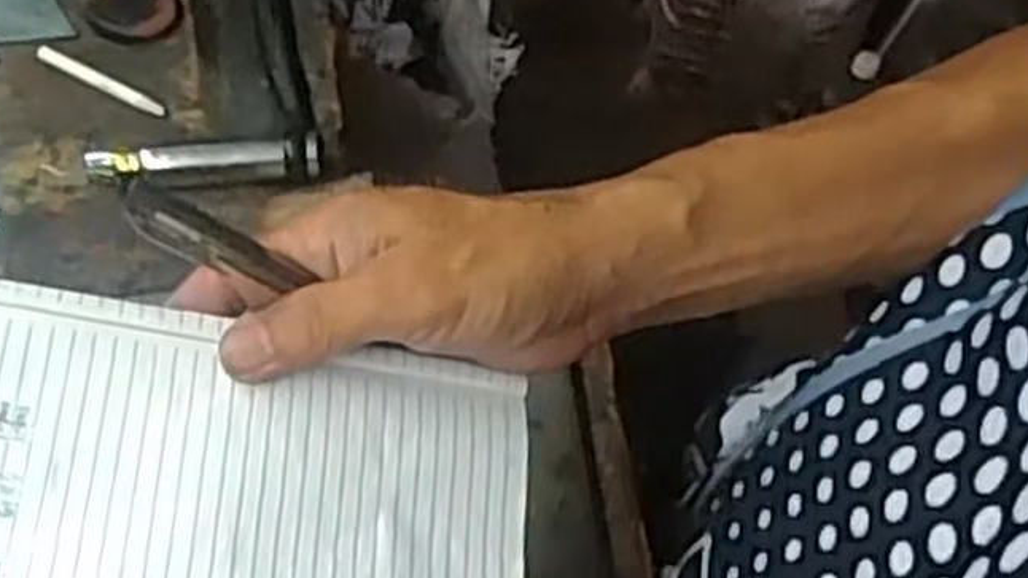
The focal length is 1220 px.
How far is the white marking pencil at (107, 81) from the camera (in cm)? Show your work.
Opposite edges: (36, 50), (166, 115)
Actual size parallel to the image plane ≈ 8.2 cm
Size in pixels = √((166 - 36)² + (115 - 50)²) = 145 px
Depth = focal length · actual size / size in pixels = 1220 · 8.2 / 145 = 69.0 cm
